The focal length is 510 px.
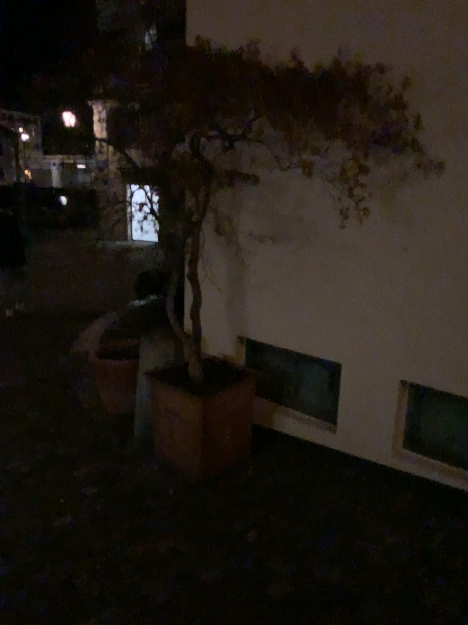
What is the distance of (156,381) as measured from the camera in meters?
2.89

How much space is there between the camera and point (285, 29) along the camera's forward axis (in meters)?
2.75

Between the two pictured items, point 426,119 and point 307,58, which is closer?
point 426,119

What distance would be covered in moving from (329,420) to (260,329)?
682 mm

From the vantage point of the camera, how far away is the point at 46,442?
134 inches

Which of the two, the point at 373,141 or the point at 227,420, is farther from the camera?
the point at 227,420

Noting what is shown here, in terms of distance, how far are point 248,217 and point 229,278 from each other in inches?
15.8

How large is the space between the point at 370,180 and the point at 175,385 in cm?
148

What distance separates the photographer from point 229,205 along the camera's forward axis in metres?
3.13

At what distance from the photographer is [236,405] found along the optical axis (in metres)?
2.89

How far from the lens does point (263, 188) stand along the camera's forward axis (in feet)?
9.91

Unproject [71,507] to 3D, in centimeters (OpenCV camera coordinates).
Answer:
(-83, 104, 263)

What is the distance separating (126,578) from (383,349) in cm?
162

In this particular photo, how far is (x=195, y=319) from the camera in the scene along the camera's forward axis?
10.8ft

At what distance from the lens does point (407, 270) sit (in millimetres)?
2537

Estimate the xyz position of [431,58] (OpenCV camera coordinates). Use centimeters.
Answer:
(89, -111, 231)

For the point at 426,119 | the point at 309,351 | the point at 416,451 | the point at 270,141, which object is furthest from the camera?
the point at 309,351

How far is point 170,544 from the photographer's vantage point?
2.31 m

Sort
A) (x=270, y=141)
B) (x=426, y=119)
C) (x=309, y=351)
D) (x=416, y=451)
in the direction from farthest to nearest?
1. (x=309, y=351)
2. (x=416, y=451)
3. (x=426, y=119)
4. (x=270, y=141)

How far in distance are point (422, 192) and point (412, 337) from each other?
0.70 meters

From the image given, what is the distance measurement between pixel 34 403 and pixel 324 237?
2.74m

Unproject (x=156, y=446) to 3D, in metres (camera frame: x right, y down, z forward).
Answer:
(-0.47, 0.85, 3.10)
